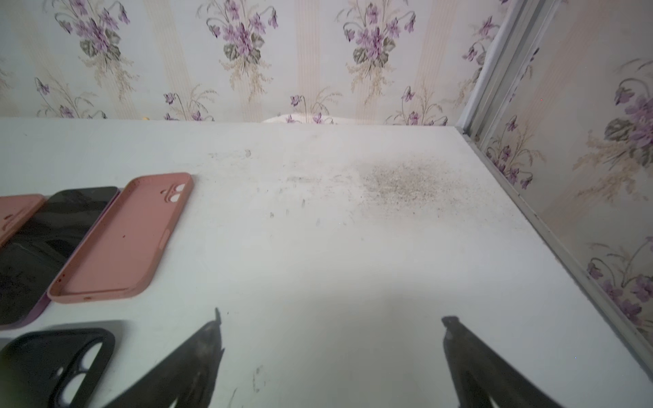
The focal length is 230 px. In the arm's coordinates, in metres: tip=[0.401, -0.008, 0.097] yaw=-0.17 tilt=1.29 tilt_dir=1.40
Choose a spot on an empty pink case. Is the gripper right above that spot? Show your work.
Empty pink case: at (123, 244)
Going straight down, the gripper lands at: (326, 386)
Gap right in the picture: about -0.206 m
Gap up in the picture: about 0.104 m
Picture right, in the arm's axes = (cos(yaw), sin(yaw)) = (cos(-0.17), sin(-0.17)) = (0.986, -0.169)
Picture up, in the arm's axes = (-sin(yaw), cos(yaw)) = (0.169, 0.986)
Move = gap right * picture right + gap up * picture up = -0.206 * (0.986, -0.169) + 0.104 * (0.169, 0.986) = (-0.186, 0.137) m
Goal = tip + move = (0.401, -0.008) + (-0.186, 0.137) = (0.215, 0.129) m
Length of the move = sqrt((-0.186)^2 + 0.137^2) = 0.231 m
Lined up (within 0.02 m)? 0.231 >= 0.02, so no
